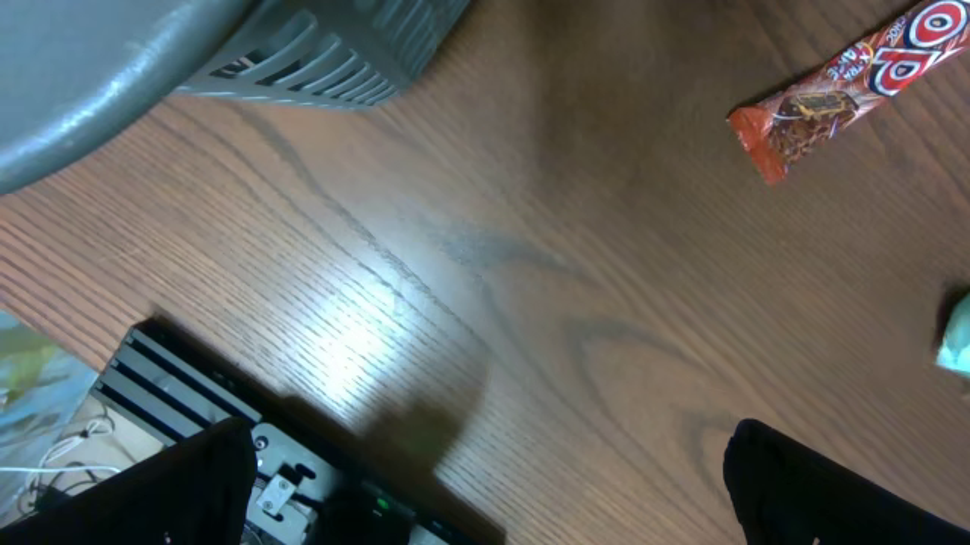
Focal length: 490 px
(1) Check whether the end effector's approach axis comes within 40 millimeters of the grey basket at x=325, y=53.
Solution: no
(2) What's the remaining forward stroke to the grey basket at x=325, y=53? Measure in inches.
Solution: approx. 3.4 inches
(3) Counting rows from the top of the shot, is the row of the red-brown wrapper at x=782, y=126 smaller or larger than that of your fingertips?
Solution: smaller
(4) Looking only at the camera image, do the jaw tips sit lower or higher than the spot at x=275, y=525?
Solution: higher
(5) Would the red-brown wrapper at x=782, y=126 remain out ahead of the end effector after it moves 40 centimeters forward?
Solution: no
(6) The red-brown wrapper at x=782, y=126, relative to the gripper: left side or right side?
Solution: right
